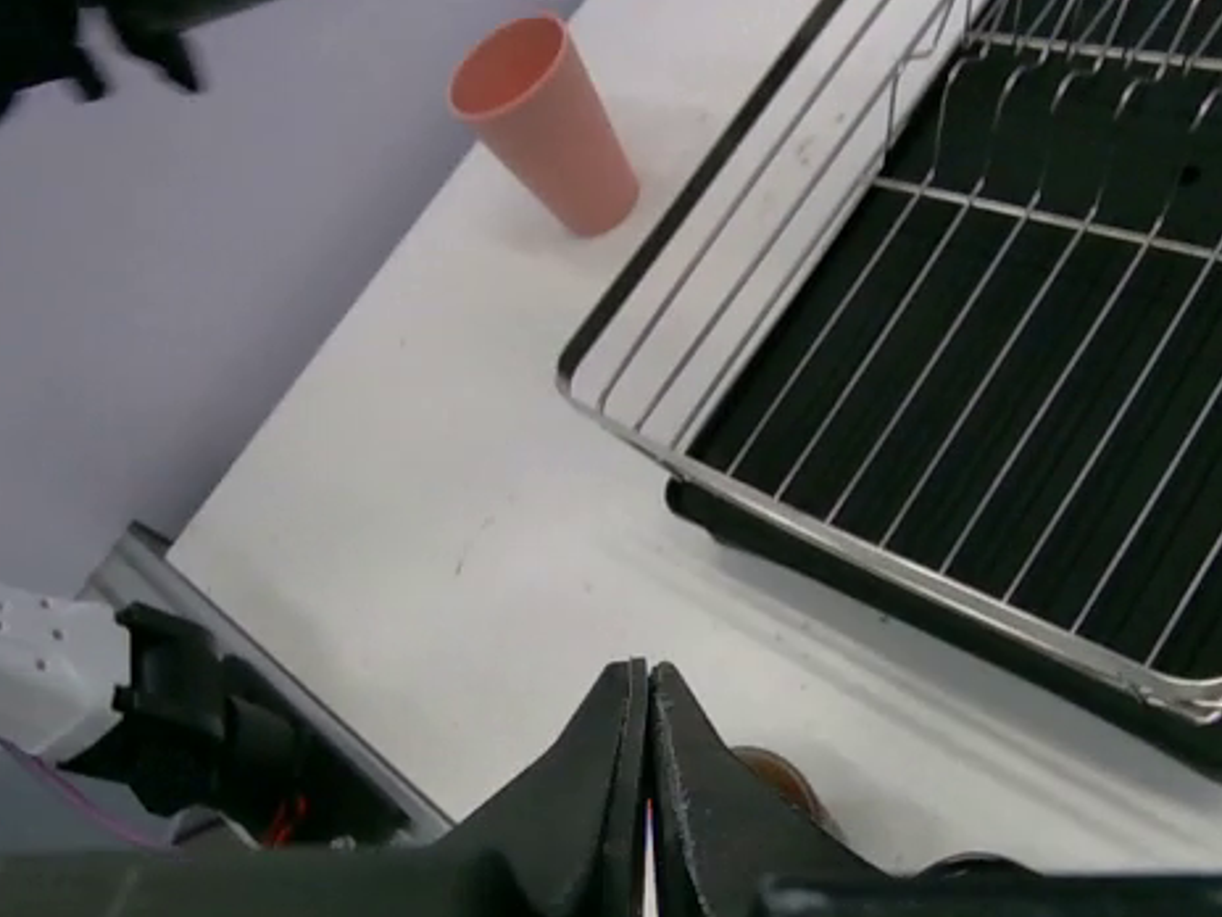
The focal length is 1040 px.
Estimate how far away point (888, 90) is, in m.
0.66
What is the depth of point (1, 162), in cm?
64.1
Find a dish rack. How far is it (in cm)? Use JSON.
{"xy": [1062, 346], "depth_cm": 49.0}
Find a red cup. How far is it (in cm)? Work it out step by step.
Pixel: (512, 117)
Endpoints: (493, 33), (585, 235)
Apparent size = sqrt((585 - 493)^2 + (235 - 33)^2) = 222 px
Actual size ≈ 13.8 cm
Distance = focal length * actual size / apparent size = 1040 * 13.8 / 222 = 64.6 cm
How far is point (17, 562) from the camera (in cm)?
74.6
